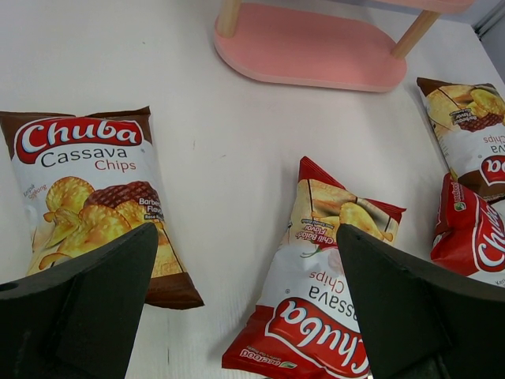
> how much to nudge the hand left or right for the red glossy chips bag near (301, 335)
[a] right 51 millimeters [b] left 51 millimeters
a
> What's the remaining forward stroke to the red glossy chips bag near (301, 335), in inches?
0.4 inches
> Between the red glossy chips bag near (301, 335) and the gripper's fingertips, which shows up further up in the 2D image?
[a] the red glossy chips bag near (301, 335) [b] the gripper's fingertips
b
